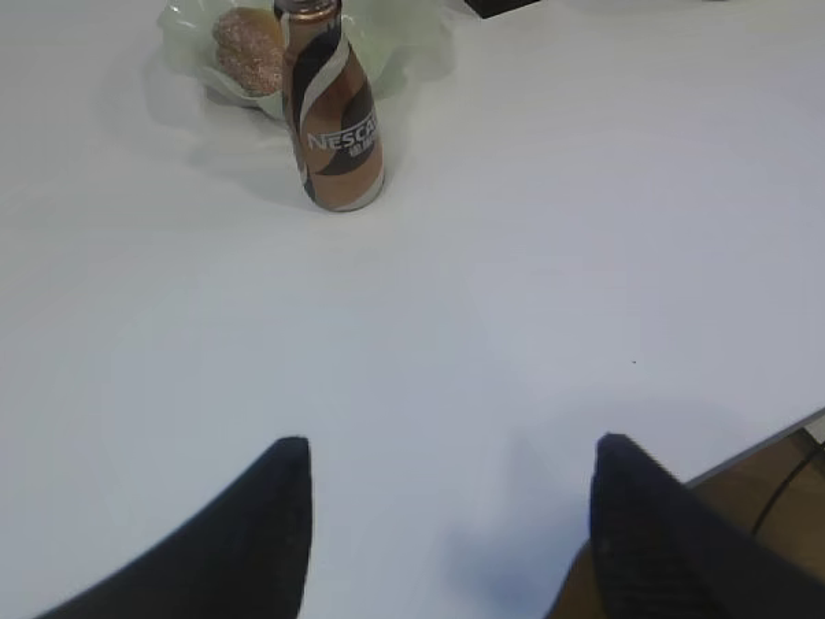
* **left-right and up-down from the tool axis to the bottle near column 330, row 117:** Left 6.8 cm; up 3.4 cm
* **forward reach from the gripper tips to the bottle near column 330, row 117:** 31.3 cm
